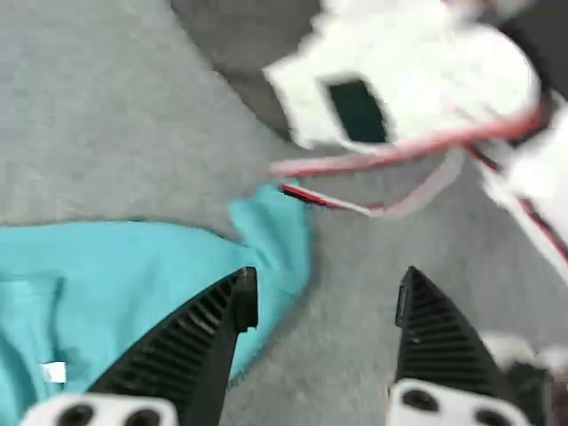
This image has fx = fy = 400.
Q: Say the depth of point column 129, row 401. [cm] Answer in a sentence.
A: Point column 129, row 401 lies at roughly 7.4 centimetres from the camera.
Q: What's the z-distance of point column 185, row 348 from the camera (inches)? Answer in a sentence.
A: Seen from the camera, point column 185, row 348 lies at a depth of 3.7 inches.
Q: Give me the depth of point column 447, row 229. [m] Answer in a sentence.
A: The estimated depth of point column 447, row 229 from the camera is 0.356 metres.
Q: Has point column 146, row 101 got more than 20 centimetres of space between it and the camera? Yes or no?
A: Yes.
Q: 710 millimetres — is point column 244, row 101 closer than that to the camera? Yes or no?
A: Yes.
